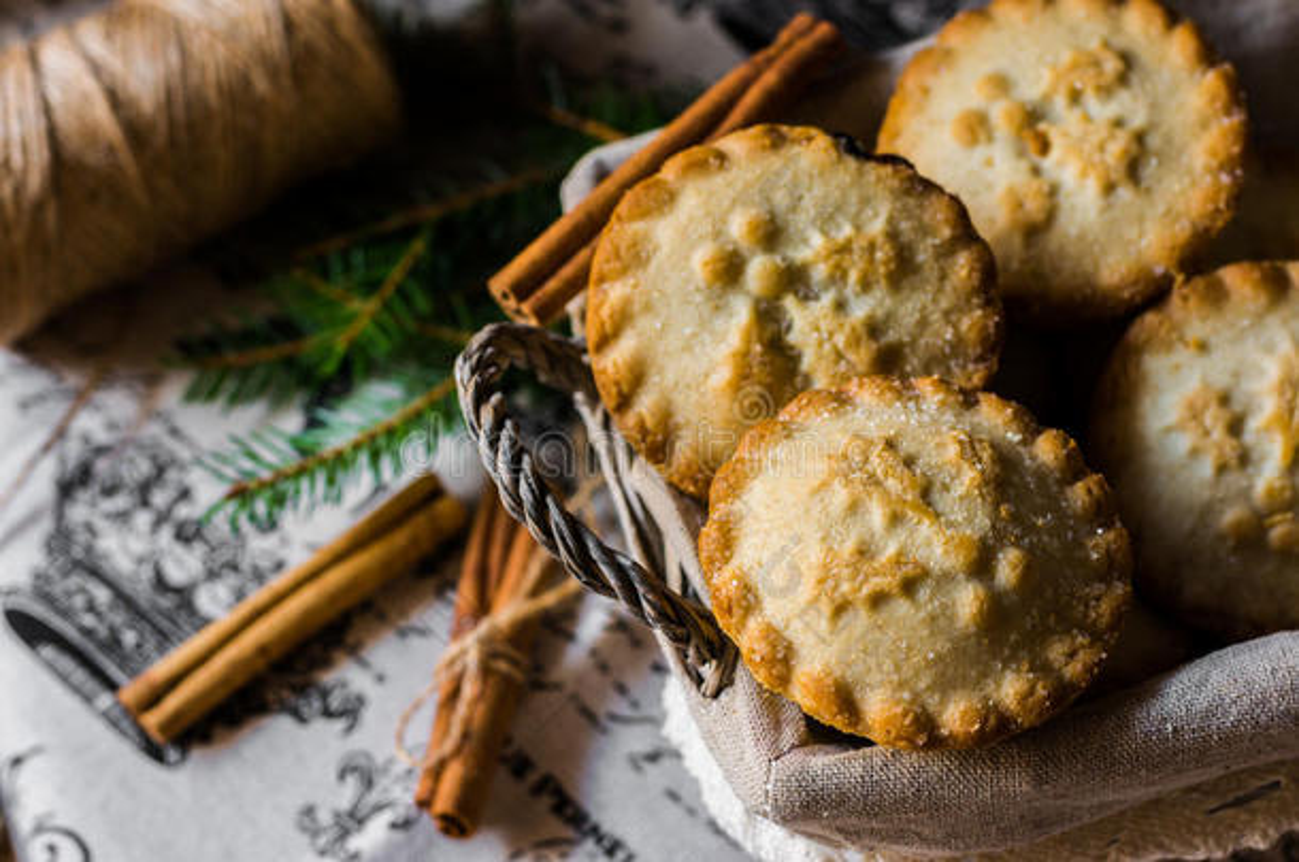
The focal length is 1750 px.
deeper object, the cinnamon stick at (292, 611) vs the golden baked pie at (916, 560) ... The cinnamon stick
the cinnamon stick at (292, 611) breadth ... 1.2 centimeters
object length the bundle of cinnamon sticks at (697, 124) ... 7.9 centimeters
the golden baked pie at (916, 560) width (real) ... 6.5 centimeters
